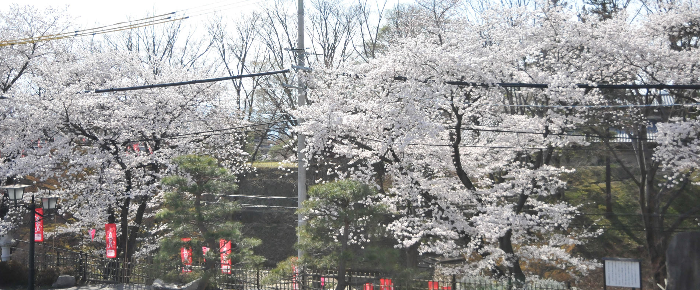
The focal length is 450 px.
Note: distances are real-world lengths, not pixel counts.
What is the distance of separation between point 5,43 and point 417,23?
14665 mm

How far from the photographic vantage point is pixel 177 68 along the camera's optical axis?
15.5 m

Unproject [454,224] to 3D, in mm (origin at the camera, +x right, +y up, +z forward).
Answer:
(2444, -1873, 10547)

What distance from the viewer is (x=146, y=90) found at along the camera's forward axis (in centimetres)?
1370

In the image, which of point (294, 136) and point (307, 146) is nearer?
point (307, 146)

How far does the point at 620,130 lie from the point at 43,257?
65.1 ft

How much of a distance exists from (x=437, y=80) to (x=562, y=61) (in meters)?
4.14

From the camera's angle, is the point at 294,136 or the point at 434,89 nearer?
the point at 434,89

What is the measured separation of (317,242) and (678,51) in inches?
397

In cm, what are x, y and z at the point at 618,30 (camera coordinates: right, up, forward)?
(687, 292, 1151)

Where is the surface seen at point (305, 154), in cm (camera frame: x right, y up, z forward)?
(-115, -25, 1161)

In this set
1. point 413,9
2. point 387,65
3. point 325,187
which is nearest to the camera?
point 325,187

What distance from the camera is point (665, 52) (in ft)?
34.9

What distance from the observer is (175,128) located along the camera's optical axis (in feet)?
44.7

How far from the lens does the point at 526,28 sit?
40.1ft

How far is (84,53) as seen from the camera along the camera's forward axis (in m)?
16.0

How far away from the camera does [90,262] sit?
40.9 feet

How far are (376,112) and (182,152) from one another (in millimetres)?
6659

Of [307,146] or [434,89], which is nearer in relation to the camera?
[434,89]

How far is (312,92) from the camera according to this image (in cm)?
1173

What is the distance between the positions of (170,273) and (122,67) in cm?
898

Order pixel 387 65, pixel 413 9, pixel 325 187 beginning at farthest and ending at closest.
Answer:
pixel 413 9 > pixel 387 65 > pixel 325 187

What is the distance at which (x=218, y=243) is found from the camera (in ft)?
32.1
